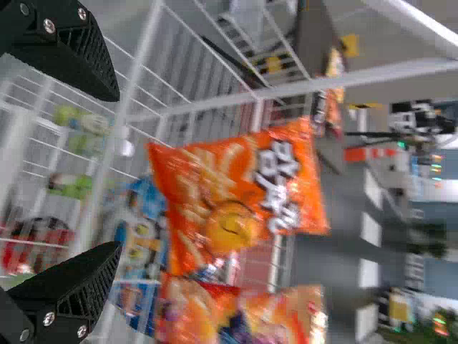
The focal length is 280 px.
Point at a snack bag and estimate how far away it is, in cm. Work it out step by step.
Location: (237, 191)
Edge pixels: (168, 208), (318, 181)
Size in pixels = √((318 - 168)² + (208 - 181)²) = 152 px
True size ≈ 20.1 cm
Depth = focal length × true size / size in pixels = 280 × 20.1 / 152 = 37.0 cm
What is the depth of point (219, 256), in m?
0.346
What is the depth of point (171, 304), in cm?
33.3
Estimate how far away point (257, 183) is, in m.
0.353
